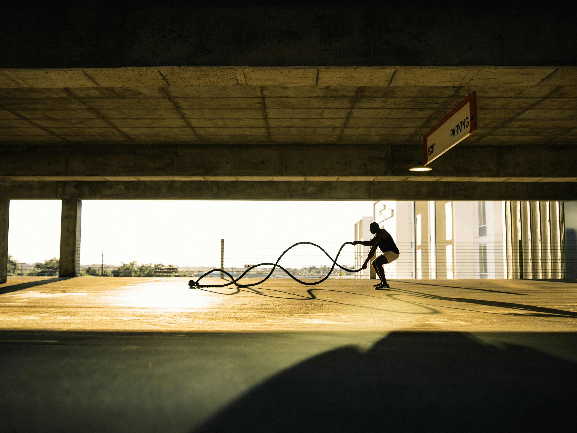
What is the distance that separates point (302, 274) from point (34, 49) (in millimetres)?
11770

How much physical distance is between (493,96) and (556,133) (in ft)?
11.7

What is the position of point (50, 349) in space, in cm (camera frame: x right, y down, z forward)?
(-205, 114, 320)

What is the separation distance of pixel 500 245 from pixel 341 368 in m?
26.2

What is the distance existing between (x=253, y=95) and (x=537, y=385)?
5.83 metres

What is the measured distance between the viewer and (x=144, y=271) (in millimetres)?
20901

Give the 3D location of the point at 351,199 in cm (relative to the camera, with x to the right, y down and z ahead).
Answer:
(230, -62, 1398)

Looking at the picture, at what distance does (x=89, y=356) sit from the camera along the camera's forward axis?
9.83 ft

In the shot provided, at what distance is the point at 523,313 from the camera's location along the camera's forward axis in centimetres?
558

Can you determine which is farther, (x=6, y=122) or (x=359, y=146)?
(x=359, y=146)

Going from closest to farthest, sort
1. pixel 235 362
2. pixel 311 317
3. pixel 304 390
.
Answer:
pixel 304 390, pixel 235 362, pixel 311 317

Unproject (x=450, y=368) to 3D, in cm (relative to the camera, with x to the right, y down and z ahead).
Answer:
(120, 113, 286)

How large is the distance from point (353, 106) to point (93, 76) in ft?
15.0

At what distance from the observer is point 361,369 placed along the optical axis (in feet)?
9.15

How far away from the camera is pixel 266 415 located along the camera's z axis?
2.03 metres

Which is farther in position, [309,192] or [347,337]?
[309,192]

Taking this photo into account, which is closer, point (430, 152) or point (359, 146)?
point (430, 152)

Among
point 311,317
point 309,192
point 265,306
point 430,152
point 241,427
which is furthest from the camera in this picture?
point 309,192

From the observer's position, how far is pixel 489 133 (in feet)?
30.1

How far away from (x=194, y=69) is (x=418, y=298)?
5864 mm

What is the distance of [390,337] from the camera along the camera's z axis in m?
3.87

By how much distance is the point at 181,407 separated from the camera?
2085 millimetres

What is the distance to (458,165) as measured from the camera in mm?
10296
